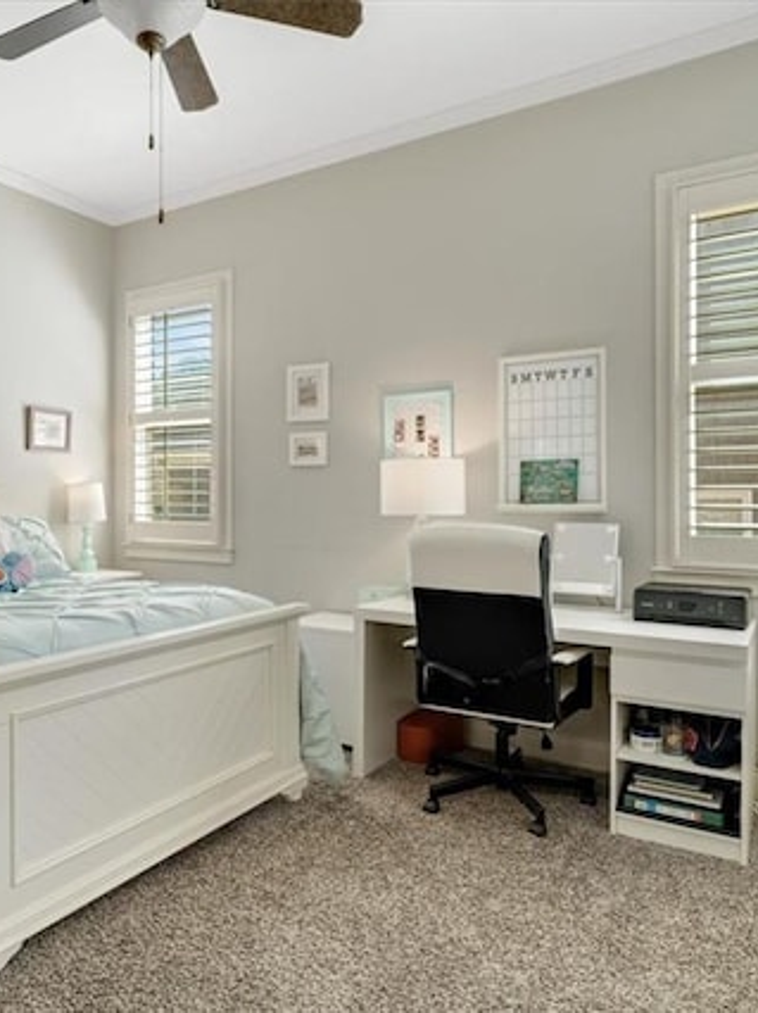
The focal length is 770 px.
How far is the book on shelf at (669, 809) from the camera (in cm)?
253.3
